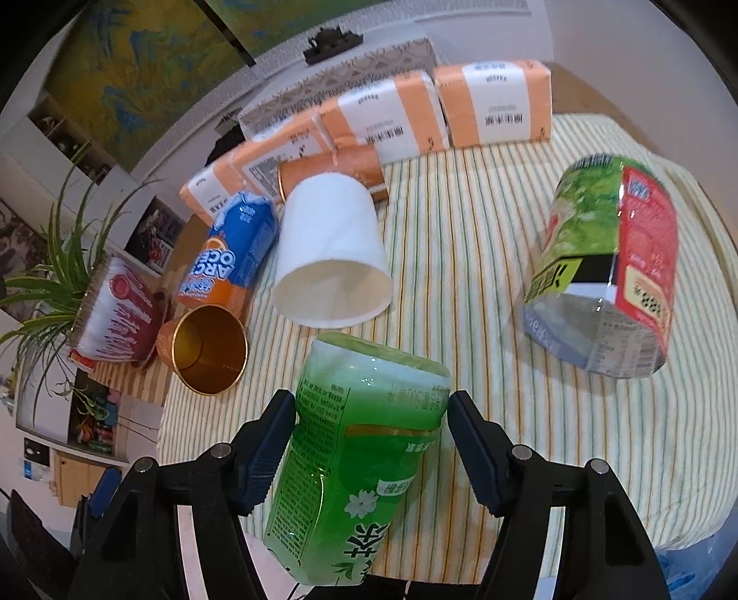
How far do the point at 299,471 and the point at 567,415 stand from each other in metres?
0.142

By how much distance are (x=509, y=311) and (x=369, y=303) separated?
0.300 ft

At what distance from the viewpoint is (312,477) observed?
96 mm

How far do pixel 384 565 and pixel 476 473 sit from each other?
11.4 centimetres

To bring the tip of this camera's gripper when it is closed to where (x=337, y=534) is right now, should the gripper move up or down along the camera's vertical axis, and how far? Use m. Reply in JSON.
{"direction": "down", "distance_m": 0.049}

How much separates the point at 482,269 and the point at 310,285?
0.114 meters

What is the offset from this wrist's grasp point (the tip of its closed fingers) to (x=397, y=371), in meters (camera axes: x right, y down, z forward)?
(0.008, -0.019, -0.032)

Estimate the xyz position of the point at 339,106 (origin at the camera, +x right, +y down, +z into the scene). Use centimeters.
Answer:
(-2.9, -19.6, 20.8)

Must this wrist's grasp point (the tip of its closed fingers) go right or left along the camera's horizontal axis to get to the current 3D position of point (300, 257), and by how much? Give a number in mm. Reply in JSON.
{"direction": "left", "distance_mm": 38}

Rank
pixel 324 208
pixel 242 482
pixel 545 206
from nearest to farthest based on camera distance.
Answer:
1. pixel 242 482
2. pixel 324 208
3. pixel 545 206

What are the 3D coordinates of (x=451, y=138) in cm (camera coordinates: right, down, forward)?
(8.0, -18.0, 23.2)

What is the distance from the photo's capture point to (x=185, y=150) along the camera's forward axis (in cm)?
141.6

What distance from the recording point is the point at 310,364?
0.105 metres

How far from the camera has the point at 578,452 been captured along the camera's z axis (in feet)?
0.374

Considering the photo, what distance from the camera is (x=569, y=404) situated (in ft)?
0.418

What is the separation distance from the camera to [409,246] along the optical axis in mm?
214

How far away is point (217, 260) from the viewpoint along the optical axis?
0.711ft

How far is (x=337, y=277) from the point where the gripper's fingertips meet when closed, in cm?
7.0

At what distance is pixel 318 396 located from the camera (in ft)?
0.324

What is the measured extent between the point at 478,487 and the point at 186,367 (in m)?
0.274

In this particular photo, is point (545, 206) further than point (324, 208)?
Yes

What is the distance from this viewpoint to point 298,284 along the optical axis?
0.156 m

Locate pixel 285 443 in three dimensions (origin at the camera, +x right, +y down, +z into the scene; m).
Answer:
(-0.032, 0.046, 0.097)

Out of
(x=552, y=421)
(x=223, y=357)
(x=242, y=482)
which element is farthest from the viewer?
(x=223, y=357)

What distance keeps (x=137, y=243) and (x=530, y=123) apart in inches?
100.63

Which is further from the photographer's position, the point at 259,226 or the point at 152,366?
the point at 152,366

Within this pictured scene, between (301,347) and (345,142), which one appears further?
(345,142)
